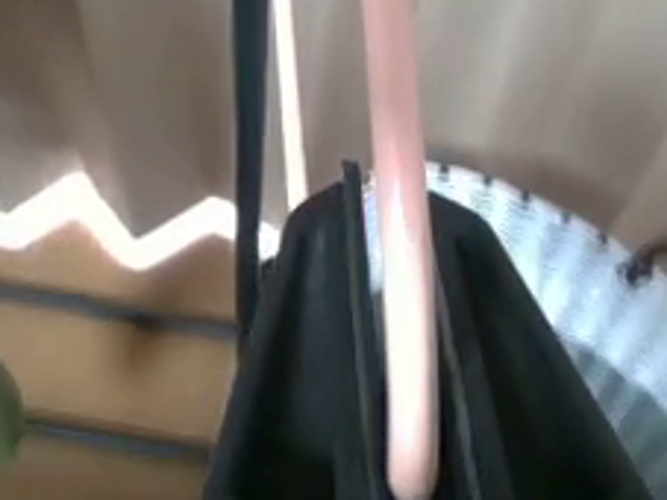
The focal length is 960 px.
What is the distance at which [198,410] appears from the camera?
1120 millimetres

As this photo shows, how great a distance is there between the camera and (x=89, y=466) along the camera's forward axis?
107.8 centimetres

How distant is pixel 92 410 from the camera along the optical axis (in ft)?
3.63

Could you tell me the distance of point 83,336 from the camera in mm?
1140

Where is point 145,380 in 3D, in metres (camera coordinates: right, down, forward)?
(-0.223, 0.156, 1.129)

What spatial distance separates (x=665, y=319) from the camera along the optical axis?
2.446 feet

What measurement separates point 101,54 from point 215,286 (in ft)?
1.23

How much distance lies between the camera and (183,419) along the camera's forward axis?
1.11 m

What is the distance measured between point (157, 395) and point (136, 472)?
0.09 metres

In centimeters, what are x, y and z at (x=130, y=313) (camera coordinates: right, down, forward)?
(-24.5, 7.7, 115.1)

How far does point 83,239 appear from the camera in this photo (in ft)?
3.91

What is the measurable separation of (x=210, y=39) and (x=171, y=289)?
390 mm

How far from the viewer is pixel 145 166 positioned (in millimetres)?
1082

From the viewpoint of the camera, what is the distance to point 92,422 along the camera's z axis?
1.10m

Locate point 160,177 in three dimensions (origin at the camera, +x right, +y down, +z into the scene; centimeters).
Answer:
(-20.3, -8.3, 111.5)
